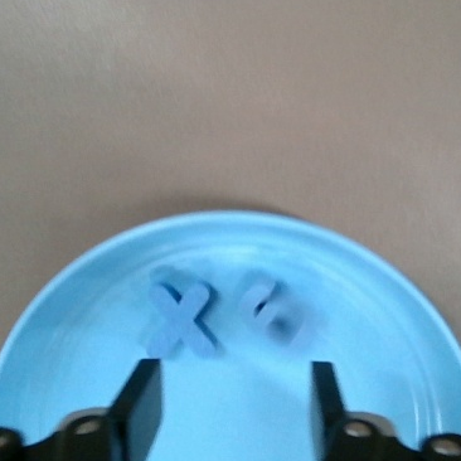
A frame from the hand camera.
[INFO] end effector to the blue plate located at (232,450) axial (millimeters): 41
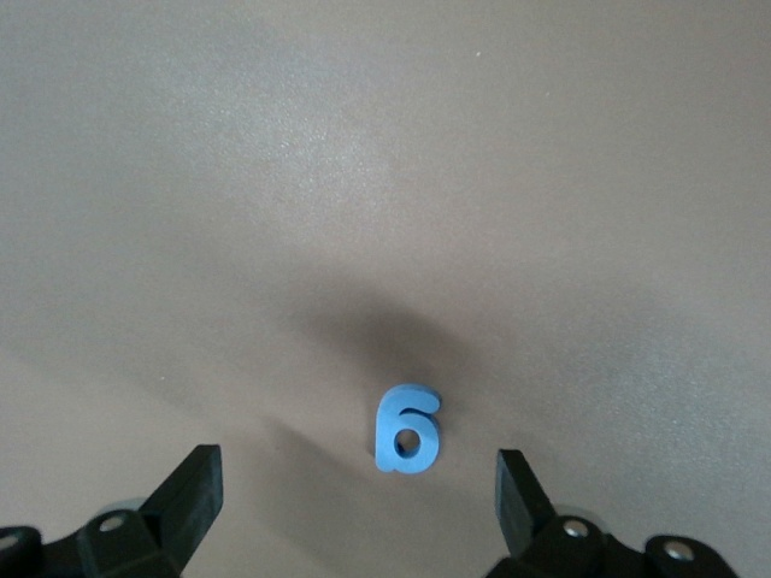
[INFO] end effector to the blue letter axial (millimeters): 13
